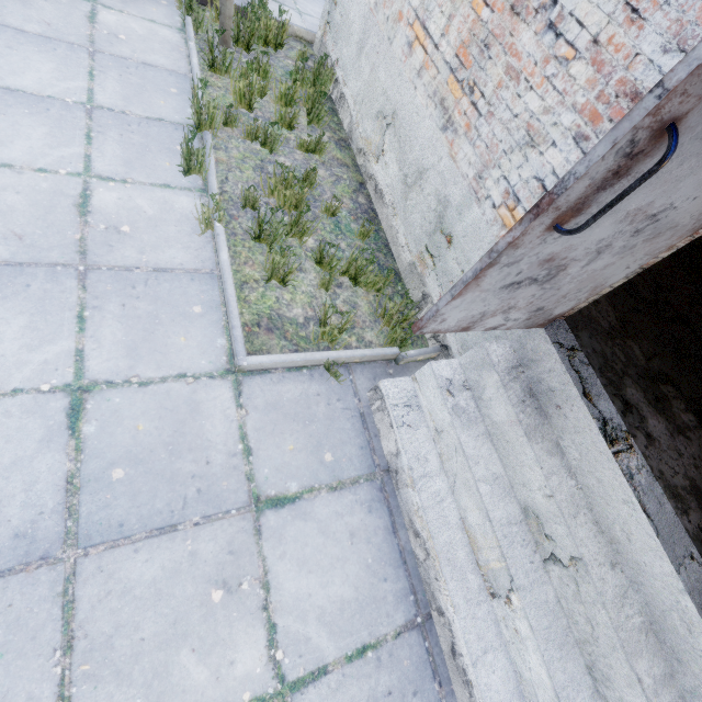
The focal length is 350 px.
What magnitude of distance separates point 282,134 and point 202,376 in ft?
10.1

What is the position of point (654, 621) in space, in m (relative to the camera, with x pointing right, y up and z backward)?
(1.79, -1.60, -2.08)

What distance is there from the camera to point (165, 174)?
135 inches

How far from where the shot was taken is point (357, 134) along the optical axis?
4789 millimetres

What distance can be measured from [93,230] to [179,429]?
6.02 feet

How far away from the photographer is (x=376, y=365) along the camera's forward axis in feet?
11.0

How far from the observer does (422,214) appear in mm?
3688

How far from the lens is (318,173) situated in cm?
437

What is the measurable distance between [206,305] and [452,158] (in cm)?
260

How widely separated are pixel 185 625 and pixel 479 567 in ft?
6.25

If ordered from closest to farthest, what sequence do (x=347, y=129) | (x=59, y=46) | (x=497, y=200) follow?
(x=497, y=200) → (x=59, y=46) → (x=347, y=129)

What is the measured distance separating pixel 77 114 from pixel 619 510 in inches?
218

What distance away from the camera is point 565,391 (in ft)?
8.07

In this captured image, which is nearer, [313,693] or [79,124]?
[313,693]

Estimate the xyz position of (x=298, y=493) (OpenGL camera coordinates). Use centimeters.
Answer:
(-38, -103, -254)

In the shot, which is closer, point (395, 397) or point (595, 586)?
point (595, 586)

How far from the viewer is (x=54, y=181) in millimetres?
2943

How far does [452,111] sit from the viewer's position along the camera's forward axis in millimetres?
3232

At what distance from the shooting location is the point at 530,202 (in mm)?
2607

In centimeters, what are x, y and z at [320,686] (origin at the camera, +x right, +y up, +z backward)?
(-18, -200, -209)

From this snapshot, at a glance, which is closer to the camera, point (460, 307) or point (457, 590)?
point (460, 307)

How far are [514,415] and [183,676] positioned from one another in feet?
8.23

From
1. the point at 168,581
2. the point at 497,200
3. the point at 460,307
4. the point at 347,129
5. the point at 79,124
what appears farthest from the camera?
the point at 347,129
